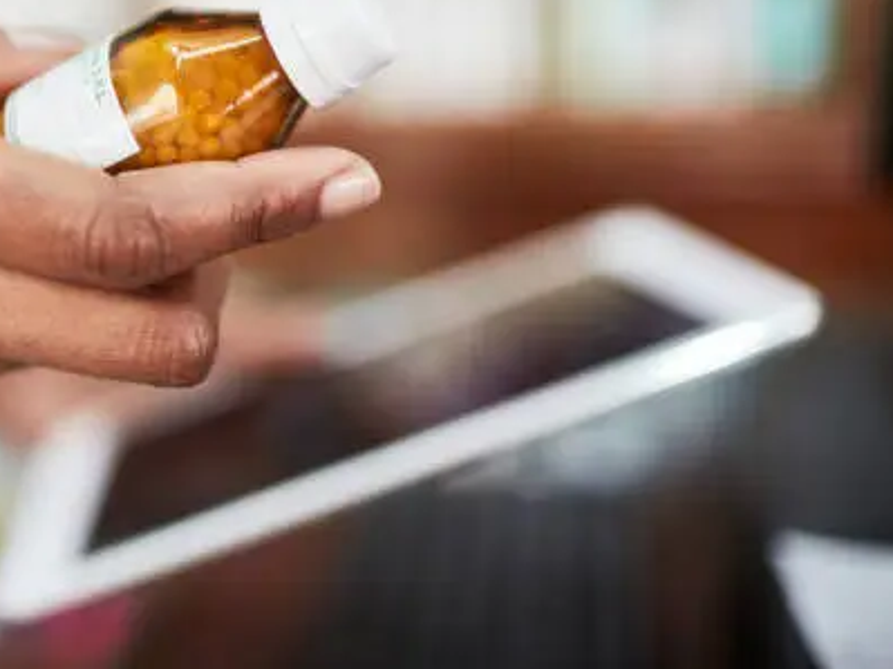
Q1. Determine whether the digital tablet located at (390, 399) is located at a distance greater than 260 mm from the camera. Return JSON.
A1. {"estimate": true}

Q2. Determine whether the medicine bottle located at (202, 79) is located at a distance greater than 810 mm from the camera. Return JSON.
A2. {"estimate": false}

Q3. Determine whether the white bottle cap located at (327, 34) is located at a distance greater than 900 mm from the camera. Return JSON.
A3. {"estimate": false}

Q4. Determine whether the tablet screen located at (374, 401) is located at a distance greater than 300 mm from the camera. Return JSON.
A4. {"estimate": true}

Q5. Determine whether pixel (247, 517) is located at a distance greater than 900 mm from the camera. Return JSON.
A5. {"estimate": false}

